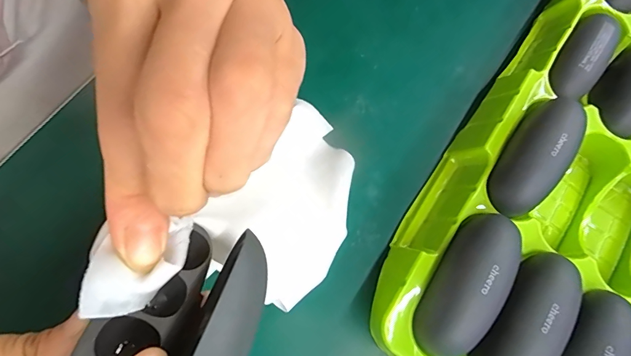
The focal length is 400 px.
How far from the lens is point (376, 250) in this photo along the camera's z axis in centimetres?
20.5

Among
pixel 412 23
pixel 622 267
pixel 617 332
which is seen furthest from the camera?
pixel 412 23

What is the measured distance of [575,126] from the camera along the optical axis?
0.183 meters

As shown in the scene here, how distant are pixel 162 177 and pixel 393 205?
5.40 inches

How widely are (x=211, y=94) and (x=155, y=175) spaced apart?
0.086 feet

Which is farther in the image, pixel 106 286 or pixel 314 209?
pixel 314 209

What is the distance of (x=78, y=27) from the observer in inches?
12.94

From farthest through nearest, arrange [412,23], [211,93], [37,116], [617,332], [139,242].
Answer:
1. [37,116]
2. [412,23]
3. [617,332]
4. [139,242]
5. [211,93]

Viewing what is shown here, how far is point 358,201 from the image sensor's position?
0.702 feet

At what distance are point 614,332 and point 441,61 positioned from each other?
0.532 ft

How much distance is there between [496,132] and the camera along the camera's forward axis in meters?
0.200

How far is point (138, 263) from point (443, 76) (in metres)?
0.198

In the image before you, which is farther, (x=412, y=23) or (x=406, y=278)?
(x=412, y=23)

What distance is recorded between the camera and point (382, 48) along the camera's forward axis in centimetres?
24.3

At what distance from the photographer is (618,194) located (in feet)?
0.739

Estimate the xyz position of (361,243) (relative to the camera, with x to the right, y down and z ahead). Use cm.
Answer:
(2.4, 3.4, 20.7)

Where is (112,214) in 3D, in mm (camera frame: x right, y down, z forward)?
(-61, 11, 118)

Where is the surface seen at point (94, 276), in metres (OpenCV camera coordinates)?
(-0.064, 0.028, 0.115)

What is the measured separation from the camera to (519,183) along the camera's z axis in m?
0.181

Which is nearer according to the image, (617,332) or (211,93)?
(211,93)

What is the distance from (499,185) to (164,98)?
15.6 centimetres

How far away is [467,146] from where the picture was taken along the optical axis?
0.210 metres

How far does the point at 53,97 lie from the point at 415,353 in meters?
0.302
